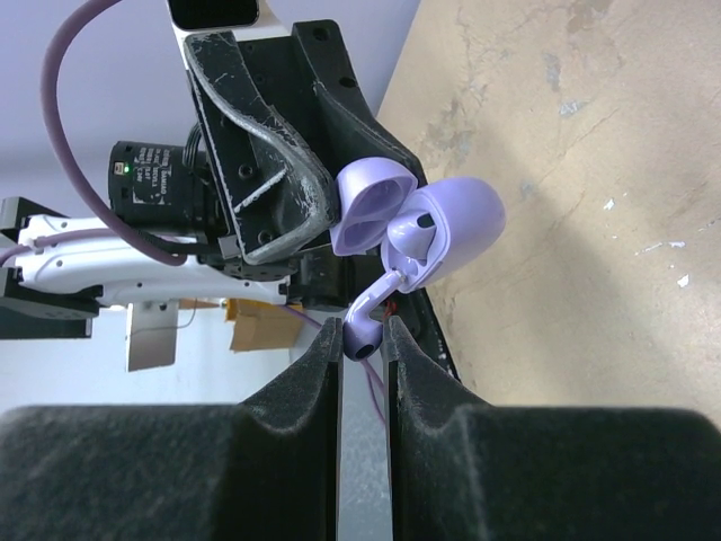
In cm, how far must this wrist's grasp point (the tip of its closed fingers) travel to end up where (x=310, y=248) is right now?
6.3

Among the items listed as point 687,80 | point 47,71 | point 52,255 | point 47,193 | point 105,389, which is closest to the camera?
point 47,71

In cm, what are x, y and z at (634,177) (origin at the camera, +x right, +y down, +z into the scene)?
(17.2, -6.4, 28.2)

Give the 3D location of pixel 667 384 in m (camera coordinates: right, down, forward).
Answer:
(0.176, 0.064, 0.257)

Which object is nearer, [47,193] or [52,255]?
[52,255]

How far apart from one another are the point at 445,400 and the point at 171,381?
2.564 m

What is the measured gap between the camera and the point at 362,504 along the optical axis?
2.157ft

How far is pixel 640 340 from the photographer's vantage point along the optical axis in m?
0.275

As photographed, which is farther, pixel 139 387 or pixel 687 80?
pixel 139 387

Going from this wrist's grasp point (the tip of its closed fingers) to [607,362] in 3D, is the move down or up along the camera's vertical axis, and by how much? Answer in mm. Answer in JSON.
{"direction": "down", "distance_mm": 42}

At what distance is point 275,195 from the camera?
179 mm

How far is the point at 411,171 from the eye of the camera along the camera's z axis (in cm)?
13.4

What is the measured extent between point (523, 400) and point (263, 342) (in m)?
0.705

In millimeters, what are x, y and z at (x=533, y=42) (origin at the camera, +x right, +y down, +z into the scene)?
(140, -198, 370)

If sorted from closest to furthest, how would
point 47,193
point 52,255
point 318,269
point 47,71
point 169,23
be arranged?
point 47,71, point 52,255, point 318,269, point 169,23, point 47,193

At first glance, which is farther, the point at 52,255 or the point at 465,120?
the point at 465,120

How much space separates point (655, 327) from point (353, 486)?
55.6 centimetres

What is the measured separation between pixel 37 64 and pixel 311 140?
54.5cm

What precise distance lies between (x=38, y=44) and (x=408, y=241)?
2.031 feet

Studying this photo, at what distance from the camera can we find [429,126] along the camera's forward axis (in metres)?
0.525

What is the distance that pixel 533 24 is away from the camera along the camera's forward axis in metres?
0.371

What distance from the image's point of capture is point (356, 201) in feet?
0.404

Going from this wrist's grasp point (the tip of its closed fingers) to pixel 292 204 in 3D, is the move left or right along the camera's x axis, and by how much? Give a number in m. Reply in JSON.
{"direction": "left", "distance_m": 0.026}

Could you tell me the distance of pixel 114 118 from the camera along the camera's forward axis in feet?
2.052

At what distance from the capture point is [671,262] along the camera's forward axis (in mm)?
258

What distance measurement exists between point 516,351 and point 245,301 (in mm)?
624

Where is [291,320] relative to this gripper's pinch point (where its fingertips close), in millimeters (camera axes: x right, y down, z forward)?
(-163, 79, 797)
